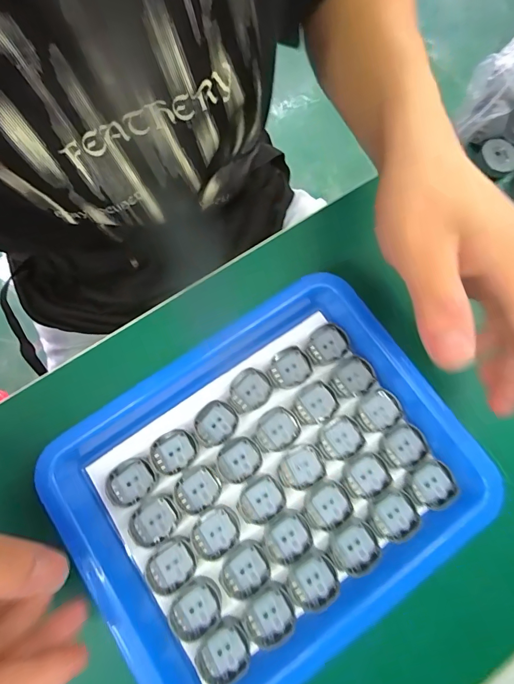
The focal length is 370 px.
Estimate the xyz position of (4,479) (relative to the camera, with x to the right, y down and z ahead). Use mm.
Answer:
(-157, 86, 230)

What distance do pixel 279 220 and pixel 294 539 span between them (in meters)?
0.31

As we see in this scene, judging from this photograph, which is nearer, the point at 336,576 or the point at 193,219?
the point at 336,576

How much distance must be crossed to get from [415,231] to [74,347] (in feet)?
1.21

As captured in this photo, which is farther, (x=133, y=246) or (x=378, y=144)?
(x=133, y=246)

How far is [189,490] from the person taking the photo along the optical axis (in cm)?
22.0

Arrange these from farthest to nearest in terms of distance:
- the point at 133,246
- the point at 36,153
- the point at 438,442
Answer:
the point at 133,246, the point at 438,442, the point at 36,153

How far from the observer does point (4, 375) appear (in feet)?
3.11

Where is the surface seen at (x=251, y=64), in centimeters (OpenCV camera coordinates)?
(-0.3, -16.6, 22.1)

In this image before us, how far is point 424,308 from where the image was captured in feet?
0.54

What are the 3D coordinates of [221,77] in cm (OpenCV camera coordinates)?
(-2.1, -15.4, 21.4)

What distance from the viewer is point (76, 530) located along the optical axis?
0.20 meters

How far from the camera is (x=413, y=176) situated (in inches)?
6.75

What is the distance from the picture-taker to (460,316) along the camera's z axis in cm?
15.8

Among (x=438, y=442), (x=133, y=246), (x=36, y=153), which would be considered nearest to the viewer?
(x=36, y=153)

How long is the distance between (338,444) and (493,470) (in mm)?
87

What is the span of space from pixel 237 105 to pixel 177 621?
305 mm

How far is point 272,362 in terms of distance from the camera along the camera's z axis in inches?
9.40

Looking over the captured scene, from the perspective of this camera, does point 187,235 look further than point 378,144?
Yes

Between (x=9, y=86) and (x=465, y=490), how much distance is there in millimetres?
317

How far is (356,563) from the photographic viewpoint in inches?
8.28

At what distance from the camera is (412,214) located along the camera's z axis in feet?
0.54

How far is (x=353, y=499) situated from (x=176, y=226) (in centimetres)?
26.6
